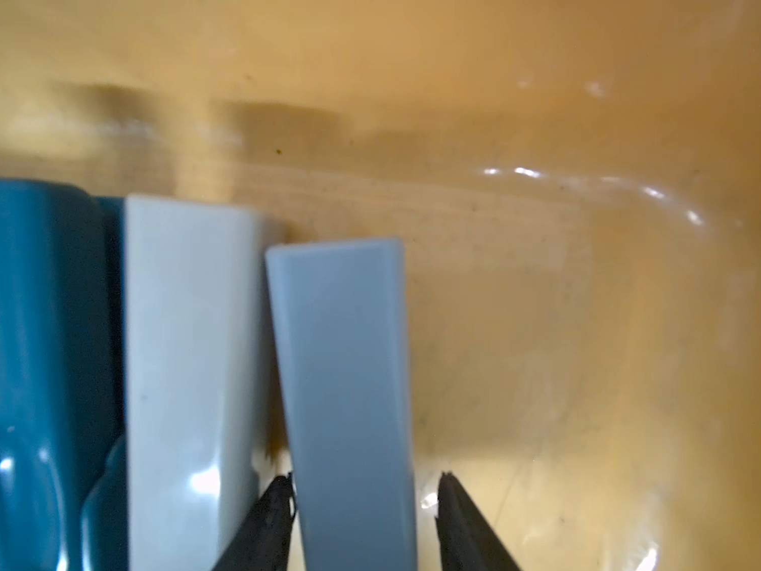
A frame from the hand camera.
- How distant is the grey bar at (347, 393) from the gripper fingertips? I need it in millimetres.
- about 41 mm
